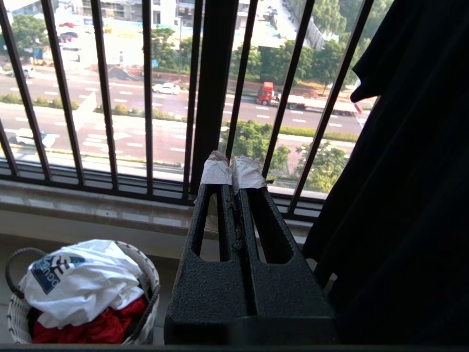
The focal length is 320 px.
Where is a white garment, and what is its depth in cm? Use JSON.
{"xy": [81, 280], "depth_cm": 76.6}
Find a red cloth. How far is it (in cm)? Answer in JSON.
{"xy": [103, 330], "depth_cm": 75.3}
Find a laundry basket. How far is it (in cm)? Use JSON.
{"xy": [140, 338], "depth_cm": 79.6}
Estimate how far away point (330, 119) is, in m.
0.926
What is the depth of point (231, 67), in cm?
88.5
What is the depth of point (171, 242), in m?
1.200
